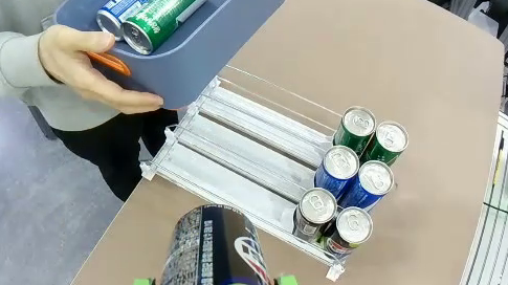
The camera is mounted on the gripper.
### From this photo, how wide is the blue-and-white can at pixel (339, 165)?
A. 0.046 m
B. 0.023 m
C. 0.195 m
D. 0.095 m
A

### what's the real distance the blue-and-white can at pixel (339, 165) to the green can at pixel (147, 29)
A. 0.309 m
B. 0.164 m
A

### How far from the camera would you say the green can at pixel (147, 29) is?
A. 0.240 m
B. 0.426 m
B

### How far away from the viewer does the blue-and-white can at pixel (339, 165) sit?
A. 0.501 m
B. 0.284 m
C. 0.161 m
A

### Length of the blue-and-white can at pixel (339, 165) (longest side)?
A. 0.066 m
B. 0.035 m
A

